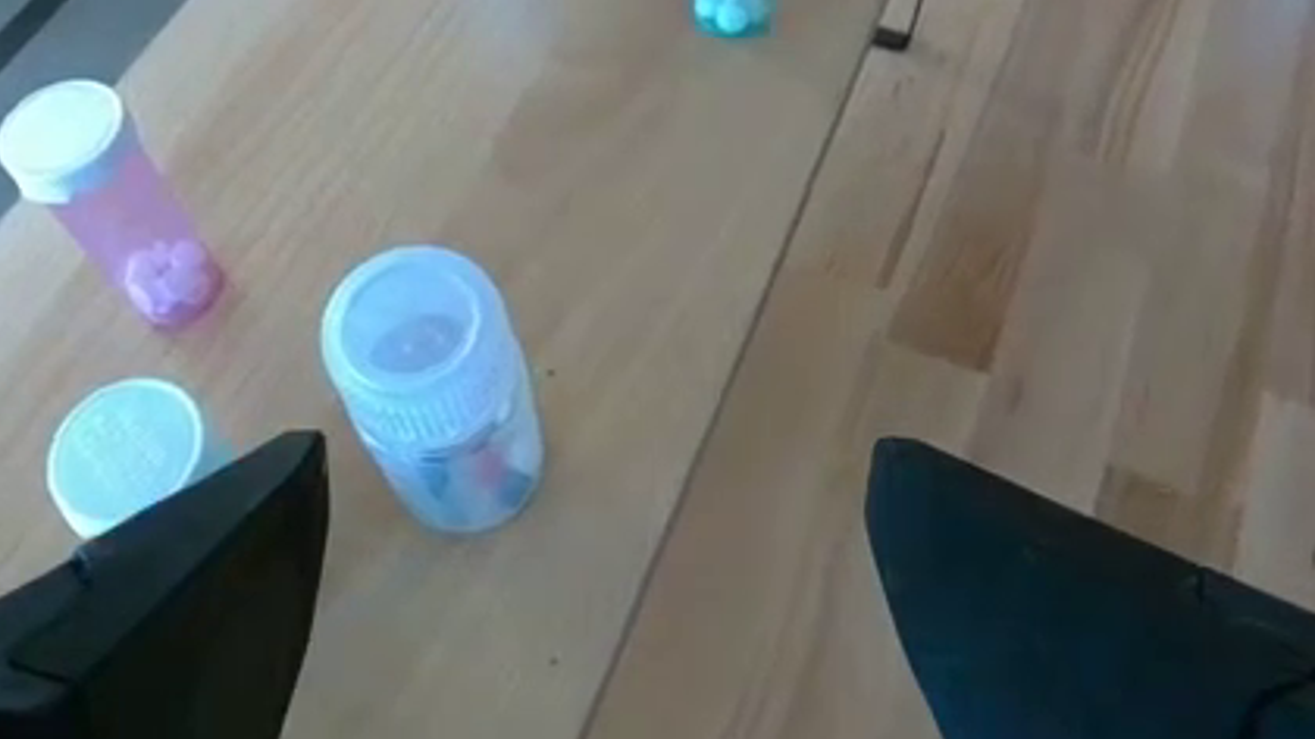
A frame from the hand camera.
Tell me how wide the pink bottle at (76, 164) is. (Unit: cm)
about 2.2 centimeters
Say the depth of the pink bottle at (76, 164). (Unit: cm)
about 19.7 centimeters
